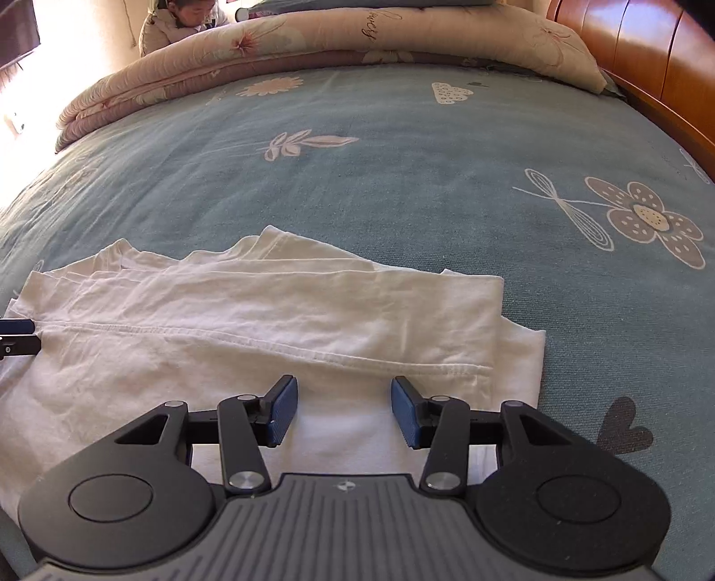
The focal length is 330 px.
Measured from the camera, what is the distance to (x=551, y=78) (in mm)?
553

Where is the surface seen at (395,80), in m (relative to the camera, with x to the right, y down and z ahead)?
(0.094, -0.428, 0.521)

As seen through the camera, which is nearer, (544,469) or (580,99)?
(544,469)

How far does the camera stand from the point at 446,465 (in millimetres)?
62

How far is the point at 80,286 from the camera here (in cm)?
25.6

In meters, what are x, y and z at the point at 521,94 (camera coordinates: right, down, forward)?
(0.317, -0.381, 0.448)

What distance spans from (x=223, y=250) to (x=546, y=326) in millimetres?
237

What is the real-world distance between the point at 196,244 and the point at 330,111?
0.969 feet

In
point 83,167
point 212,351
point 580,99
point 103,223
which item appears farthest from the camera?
point 83,167

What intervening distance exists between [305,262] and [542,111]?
1.576ft

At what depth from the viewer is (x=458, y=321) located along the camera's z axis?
0.15 meters

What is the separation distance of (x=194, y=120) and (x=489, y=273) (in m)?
0.59

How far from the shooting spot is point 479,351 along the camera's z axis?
14.3 centimetres

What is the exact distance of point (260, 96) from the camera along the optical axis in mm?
547

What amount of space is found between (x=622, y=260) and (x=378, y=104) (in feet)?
1.26

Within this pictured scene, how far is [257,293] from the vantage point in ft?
0.66

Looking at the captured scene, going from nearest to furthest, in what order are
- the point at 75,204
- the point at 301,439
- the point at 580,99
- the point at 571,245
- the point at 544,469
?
the point at 544,469 < the point at 301,439 < the point at 571,245 < the point at 75,204 < the point at 580,99

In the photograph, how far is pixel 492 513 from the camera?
1.79 inches

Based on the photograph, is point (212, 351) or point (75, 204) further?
point (75, 204)

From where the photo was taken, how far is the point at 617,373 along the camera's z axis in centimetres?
14.2

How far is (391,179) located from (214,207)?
17.3cm

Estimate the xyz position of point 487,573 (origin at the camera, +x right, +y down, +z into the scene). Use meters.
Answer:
(0.021, 0.039, 0.033)

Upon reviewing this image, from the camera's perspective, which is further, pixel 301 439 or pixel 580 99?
pixel 580 99
